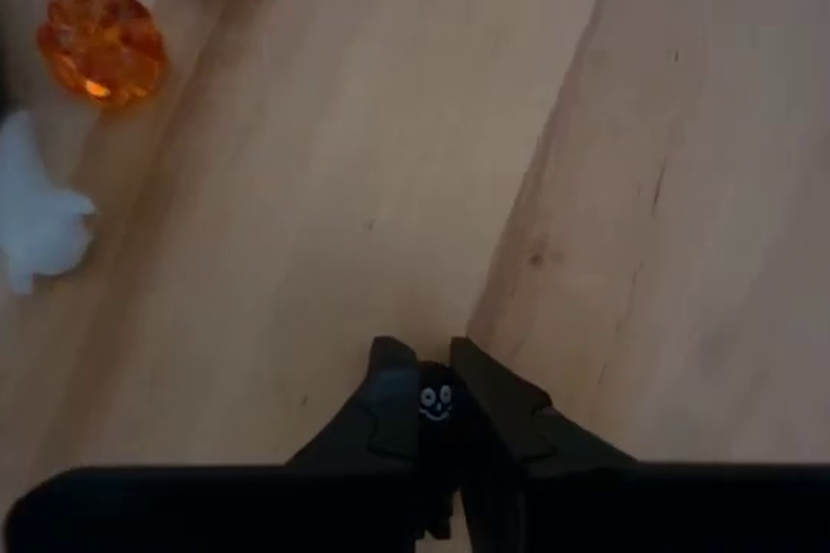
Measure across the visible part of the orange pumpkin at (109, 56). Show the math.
Real size ≈ 2.3 cm
Opposite edges: (42, 56), (166, 56)
Size in the image = 166 - 42 = 124 px
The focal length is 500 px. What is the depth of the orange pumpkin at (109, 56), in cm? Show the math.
Distance from the camera = focal length * real size / size in the image = 500 * 2.3 / 124 = 9.3 cm
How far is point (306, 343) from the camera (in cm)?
10.2
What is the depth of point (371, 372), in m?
0.09
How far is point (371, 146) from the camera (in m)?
0.10
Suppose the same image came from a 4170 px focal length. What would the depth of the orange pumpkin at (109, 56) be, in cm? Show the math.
Distance from the camera = focal length * real size / size in the image = 4170 * 2.3 / 124 = 77.3 cm
